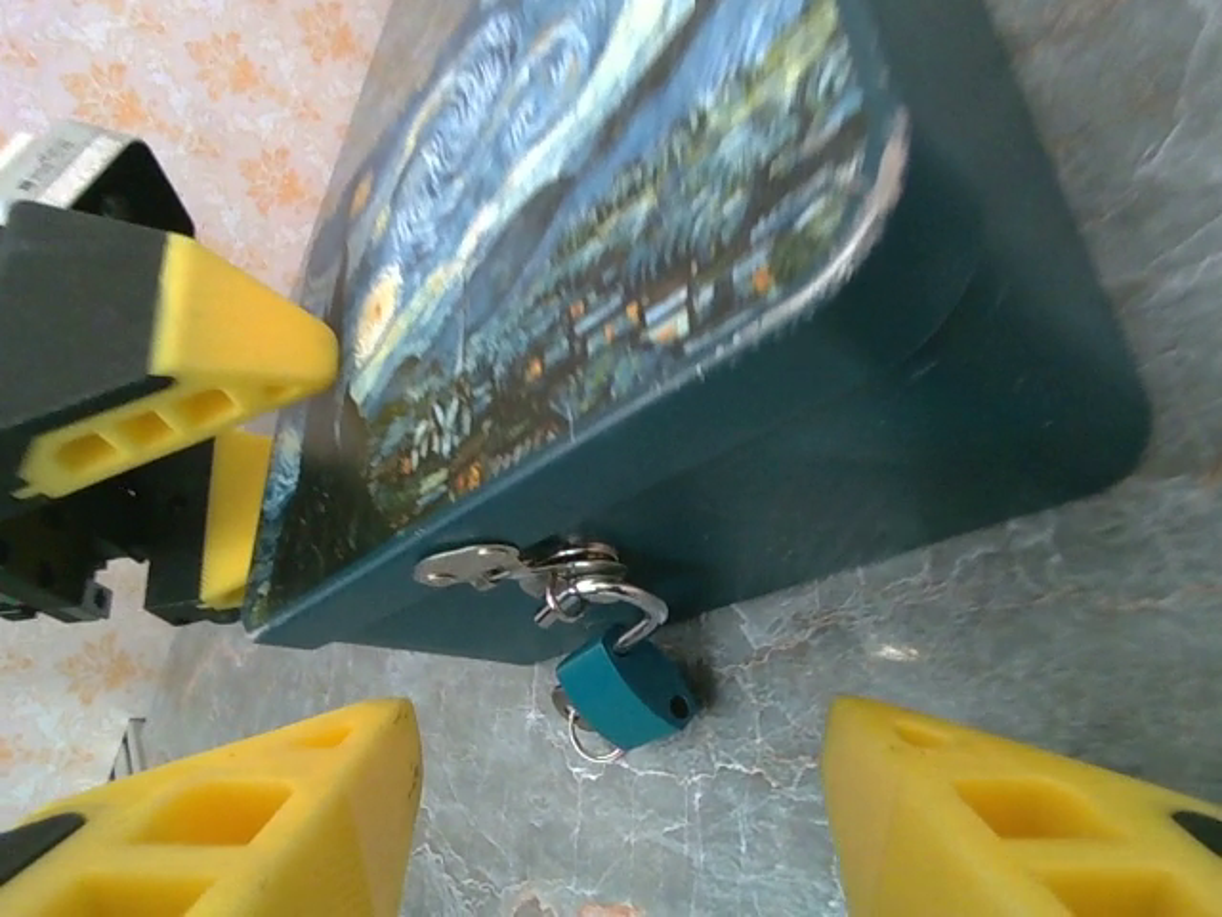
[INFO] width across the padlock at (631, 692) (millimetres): 22
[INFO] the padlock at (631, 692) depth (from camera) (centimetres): 14.5
